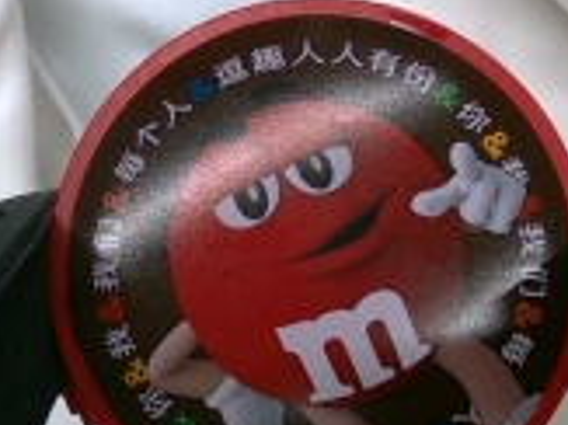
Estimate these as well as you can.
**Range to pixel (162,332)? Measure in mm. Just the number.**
88

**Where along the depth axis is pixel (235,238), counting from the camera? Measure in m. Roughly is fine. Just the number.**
0.09

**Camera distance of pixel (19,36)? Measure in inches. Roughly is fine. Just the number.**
8

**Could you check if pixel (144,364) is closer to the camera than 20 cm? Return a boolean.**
True

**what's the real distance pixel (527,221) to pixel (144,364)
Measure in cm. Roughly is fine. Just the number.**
5

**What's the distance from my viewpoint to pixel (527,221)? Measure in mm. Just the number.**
91

